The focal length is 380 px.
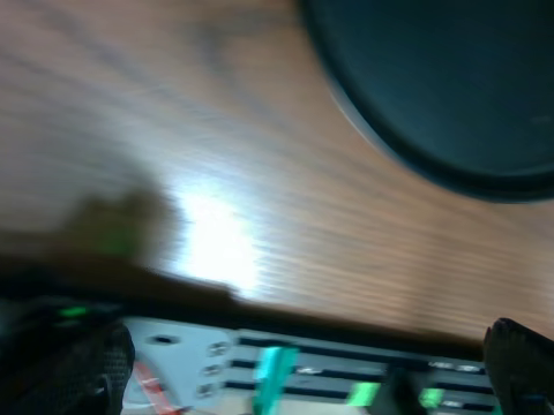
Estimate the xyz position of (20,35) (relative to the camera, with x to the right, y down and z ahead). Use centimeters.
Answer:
(-13.1, -8.8, 20.2)

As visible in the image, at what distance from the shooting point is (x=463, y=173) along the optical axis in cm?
25.3

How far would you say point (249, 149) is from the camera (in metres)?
0.24

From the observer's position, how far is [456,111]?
0.788 feet

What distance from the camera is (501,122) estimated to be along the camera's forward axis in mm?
246

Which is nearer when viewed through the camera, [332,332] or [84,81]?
[84,81]

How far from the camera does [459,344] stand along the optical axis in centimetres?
31.9

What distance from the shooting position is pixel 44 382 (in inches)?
2.69

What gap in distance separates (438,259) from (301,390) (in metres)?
0.15

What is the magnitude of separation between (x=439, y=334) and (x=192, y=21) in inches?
11.85

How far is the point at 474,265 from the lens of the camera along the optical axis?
291 mm

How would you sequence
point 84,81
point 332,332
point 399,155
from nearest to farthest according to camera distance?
1. point 84,81
2. point 399,155
3. point 332,332

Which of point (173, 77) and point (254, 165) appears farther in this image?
point (254, 165)

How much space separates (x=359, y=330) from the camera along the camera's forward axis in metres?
0.30

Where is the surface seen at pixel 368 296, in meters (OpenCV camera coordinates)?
(0.072, 0.070, 0.289)

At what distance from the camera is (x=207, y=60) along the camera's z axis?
0.709ft

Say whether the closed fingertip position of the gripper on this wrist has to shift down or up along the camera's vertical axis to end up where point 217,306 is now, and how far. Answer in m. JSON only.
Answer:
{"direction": "down", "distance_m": 0.037}

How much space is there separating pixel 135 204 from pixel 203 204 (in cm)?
4.1

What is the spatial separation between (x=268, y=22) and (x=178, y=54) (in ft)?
0.18

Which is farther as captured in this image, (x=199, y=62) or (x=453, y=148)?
(x=453, y=148)

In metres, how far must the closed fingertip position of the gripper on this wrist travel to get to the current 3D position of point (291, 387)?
0.22

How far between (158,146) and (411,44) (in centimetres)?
16.5

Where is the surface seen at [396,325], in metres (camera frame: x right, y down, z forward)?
(0.099, 0.098, 0.303)

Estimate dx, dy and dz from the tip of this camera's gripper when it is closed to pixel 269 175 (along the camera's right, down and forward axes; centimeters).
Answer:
(-1.2, -5.4, 15.0)

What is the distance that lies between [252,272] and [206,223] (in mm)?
49

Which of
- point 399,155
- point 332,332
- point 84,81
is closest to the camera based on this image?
point 84,81

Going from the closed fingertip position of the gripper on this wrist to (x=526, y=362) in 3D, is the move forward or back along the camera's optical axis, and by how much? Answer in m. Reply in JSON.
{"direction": "back", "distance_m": 0.021}
